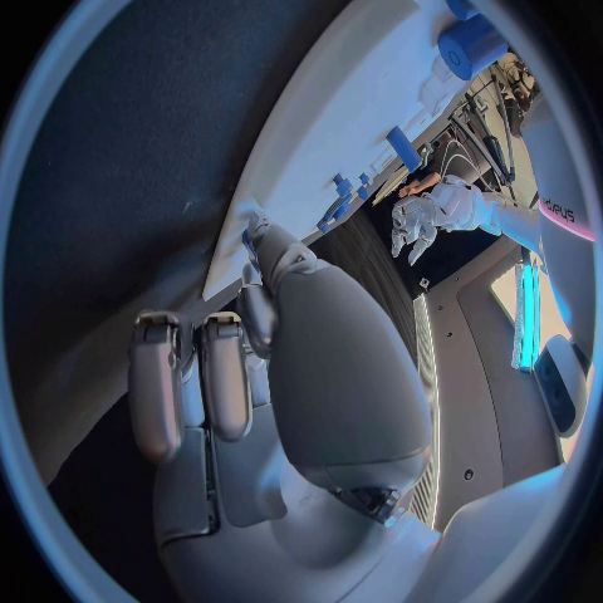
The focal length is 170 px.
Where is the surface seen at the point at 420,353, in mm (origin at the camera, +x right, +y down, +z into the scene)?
(1601, 545, 1821)

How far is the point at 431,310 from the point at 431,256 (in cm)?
87.2

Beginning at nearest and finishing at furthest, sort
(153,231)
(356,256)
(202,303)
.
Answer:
(153,231) < (202,303) < (356,256)

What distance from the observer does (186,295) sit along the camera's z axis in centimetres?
14.1

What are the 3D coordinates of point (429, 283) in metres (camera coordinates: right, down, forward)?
(2.540, -0.277, 2.673)

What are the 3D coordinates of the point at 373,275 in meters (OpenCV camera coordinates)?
(0.744, -0.198, 1.537)

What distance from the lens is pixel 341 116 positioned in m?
0.063

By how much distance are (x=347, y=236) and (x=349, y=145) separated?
141.4 cm

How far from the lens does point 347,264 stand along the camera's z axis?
1160 mm

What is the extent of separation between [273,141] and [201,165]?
0.113 ft

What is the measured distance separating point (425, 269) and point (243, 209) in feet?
11.648

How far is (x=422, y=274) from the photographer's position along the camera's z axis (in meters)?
2.681

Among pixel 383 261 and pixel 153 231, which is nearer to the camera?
pixel 153 231

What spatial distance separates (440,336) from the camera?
177.4cm

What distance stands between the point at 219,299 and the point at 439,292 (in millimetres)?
3449

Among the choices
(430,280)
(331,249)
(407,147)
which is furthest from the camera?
(430,280)

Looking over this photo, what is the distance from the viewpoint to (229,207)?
0.099 meters

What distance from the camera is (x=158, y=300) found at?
0.106 metres

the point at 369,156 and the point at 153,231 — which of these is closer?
the point at 153,231

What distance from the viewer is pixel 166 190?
54 millimetres

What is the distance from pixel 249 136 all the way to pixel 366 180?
8.75 inches

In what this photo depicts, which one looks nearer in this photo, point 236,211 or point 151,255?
point 151,255

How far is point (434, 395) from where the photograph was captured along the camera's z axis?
4.226 feet
